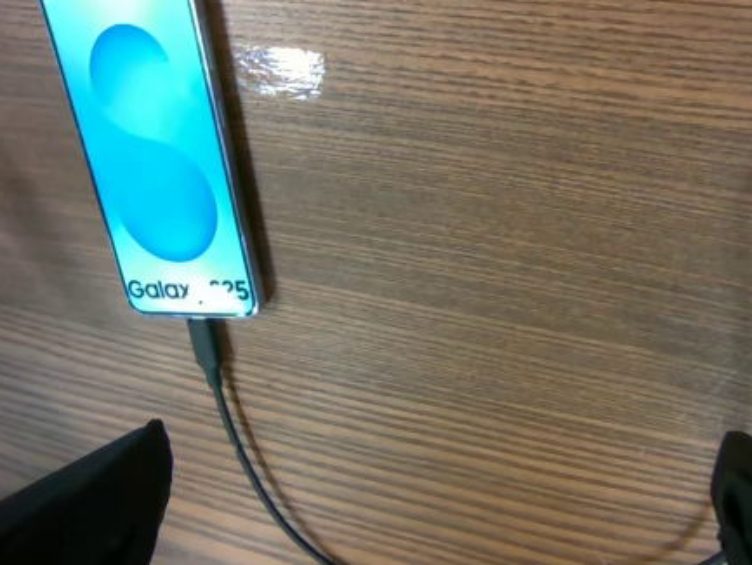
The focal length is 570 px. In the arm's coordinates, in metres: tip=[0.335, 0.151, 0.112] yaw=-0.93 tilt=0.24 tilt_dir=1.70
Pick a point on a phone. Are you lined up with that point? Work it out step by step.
Phone: pixel (122, 6)
Spot straight below the gripper: (513, 244)
Offset right in the image ≈ -0.147 m
Offset up in the image ≈ 0.084 m
Image right, in the arm's axes = (cos(yaw), sin(yaw)) = (cos(-0.93), sin(-0.93)) = (0.598, -0.802)
Image up, in the arm's axes = (-sin(yaw), cos(yaw)) = (0.802, 0.598)
Move = offset right × image right + offset up × image up = -0.147 × (0.598, -0.802) + 0.084 × (0.802, 0.598) = (-0.021, 0.168) m
Goal = tip + move = (0.335, 0.151) + (-0.021, 0.168) = (0.314, 0.319) m
Distance to move = √((-0.021)² + 0.168²) = 0.169 m
Lined up (within 0.02 m)? 0.169 ≥ 0.02, so no
